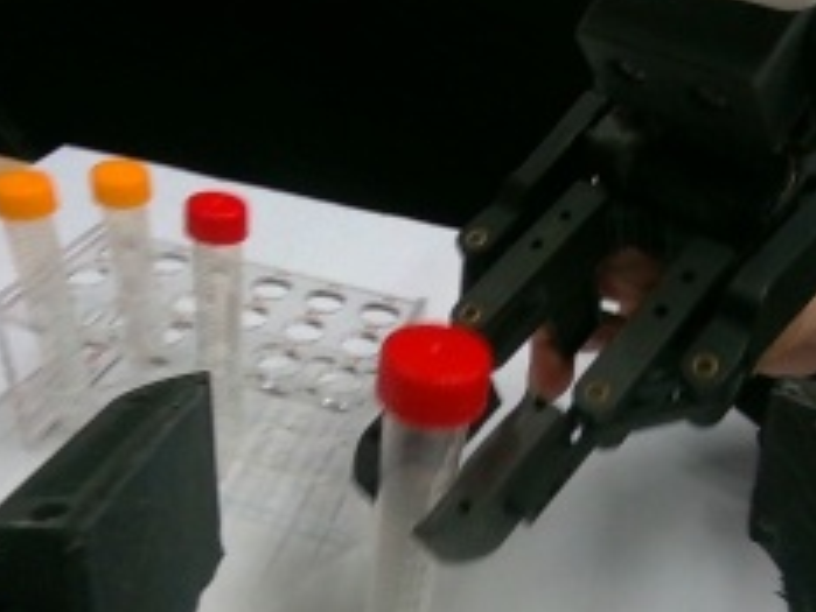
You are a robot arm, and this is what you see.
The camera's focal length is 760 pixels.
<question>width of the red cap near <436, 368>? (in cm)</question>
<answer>around 2.1 centimeters</answer>
